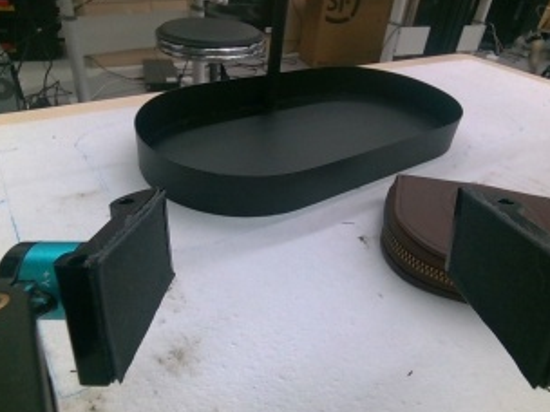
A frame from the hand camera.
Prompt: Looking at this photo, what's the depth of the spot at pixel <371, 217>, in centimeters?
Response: The camera is 26.0cm from the spot at pixel <371, 217>.

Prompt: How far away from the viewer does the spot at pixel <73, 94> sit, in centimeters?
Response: The depth is 179.4cm.

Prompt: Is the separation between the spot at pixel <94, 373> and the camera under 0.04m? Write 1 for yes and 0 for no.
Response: 0

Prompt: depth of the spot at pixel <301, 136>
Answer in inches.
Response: Around 13.6in.

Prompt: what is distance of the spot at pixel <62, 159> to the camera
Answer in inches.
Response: Roughly 11.1in.

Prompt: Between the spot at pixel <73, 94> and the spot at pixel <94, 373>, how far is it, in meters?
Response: 2.016m

